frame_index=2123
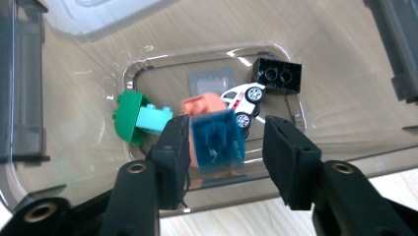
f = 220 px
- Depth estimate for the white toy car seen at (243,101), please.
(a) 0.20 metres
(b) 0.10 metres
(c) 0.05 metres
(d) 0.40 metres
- a
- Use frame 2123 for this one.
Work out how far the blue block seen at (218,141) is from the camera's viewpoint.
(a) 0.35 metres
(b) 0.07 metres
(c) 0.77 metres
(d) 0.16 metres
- d
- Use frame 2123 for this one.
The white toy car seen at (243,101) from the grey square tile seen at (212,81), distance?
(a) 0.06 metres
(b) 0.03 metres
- a
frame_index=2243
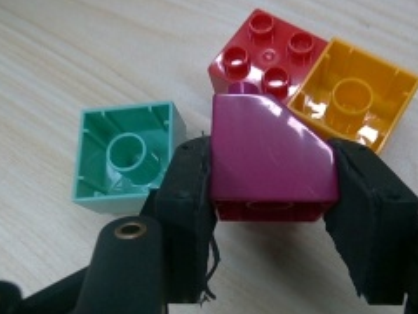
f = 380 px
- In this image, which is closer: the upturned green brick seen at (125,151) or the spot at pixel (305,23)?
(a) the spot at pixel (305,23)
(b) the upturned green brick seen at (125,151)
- b
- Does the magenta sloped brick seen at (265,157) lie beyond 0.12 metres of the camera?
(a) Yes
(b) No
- b
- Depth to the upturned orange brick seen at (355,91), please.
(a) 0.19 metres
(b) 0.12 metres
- b
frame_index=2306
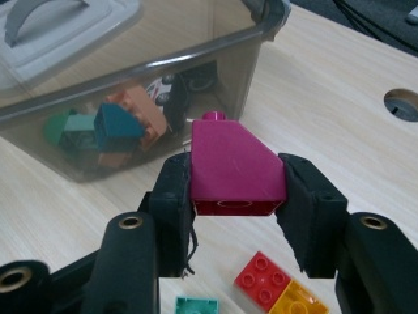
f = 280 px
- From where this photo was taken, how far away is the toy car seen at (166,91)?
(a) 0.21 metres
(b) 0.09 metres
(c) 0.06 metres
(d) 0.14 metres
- a
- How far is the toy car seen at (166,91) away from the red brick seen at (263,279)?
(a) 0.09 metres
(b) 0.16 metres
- b
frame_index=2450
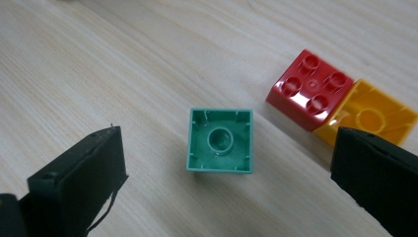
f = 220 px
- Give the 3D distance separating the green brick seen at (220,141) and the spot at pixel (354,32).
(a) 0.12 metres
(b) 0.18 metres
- a
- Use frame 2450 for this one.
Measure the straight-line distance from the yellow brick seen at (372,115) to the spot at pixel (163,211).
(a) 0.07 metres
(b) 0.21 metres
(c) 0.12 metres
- c
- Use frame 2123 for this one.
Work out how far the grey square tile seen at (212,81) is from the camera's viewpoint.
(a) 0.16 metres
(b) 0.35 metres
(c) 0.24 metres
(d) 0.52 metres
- c
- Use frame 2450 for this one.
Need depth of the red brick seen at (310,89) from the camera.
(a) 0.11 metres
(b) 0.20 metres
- a
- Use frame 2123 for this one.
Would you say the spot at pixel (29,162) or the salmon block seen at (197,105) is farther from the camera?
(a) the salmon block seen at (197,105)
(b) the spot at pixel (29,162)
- a
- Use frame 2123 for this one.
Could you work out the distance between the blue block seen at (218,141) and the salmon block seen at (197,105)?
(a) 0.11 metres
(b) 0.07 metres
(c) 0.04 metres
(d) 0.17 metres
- c
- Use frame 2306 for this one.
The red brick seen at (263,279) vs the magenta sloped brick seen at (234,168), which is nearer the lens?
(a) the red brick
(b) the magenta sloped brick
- b
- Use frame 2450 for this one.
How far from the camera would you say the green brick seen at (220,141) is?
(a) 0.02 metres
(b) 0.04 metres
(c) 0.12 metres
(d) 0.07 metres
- c
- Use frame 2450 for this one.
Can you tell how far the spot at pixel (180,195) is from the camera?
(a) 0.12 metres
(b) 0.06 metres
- a
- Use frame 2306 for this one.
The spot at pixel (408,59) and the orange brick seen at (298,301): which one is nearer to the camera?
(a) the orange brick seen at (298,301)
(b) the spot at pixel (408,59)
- a
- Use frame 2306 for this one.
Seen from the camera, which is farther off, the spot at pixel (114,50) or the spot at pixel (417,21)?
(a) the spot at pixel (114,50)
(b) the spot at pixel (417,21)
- b
